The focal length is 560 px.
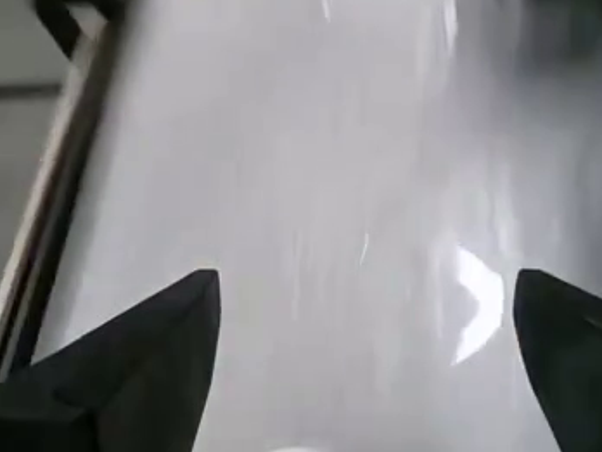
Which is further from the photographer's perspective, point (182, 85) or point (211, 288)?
point (182, 85)

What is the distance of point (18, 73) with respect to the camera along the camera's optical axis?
1.84 metres

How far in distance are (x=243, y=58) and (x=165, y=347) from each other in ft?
1.43

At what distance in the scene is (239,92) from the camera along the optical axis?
461 millimetres

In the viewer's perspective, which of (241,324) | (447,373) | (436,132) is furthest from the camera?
(436,132)

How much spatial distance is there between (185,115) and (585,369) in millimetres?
419

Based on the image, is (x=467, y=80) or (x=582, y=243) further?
(x=467, y=80)

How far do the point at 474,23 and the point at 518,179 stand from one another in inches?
5.94

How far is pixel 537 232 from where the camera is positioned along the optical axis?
35.7cm

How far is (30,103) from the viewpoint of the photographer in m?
1.76

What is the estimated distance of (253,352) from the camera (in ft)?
1.18

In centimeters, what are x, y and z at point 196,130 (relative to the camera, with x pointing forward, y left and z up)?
(45.1, 8.4, 7.7)

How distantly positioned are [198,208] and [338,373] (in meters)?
0.16

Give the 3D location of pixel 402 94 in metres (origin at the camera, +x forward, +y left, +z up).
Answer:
(0.428, -0.079, 0.102)

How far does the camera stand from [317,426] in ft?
1.09

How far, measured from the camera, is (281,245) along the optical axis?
39.0 cm

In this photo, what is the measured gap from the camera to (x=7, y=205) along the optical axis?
157.3 centimetres

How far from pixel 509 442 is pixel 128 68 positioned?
41.9 cm

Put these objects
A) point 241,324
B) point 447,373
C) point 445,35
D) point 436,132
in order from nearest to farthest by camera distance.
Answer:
point 447,373 → point 241,324 → point 436,132 → point 445,35

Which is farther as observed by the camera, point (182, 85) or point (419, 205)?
point (182, 85)

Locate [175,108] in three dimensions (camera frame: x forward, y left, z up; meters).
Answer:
(0.467, 0.104, 0.098)

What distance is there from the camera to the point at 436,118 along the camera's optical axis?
0.41 m

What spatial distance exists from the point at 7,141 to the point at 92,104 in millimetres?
1418
